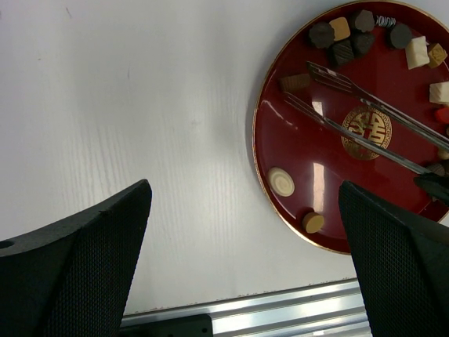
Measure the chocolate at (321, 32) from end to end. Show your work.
Real span ≈ 2.8 cm
Endpoints: (321, 22), (321, 48)
Span in pixels = 48 - 22 = 26 px
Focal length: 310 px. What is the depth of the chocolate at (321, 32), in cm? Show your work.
Distance = focal length × real span / span in pixels = 310 × 2.8 / 26 = 33.4 cm
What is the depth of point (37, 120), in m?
0.310
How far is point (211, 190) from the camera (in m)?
0.356
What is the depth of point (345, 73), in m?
0.367
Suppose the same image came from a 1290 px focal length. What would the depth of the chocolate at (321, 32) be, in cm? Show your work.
Distance = focal length × real span / span in pixels = 1290 × 2.8 / 26 = 138.9 cm
